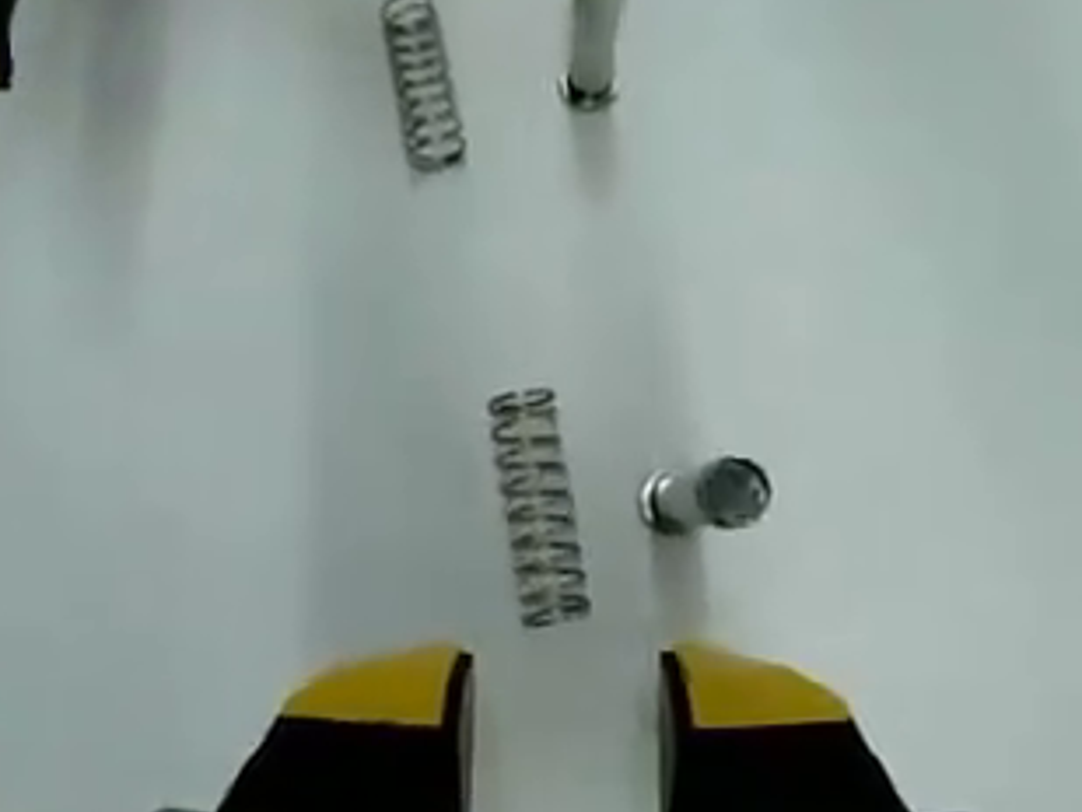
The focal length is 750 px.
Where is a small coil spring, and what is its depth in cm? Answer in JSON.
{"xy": [523, 418], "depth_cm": 16.8}
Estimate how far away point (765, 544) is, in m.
0.161
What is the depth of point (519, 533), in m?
0.161
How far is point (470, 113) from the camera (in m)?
0.190
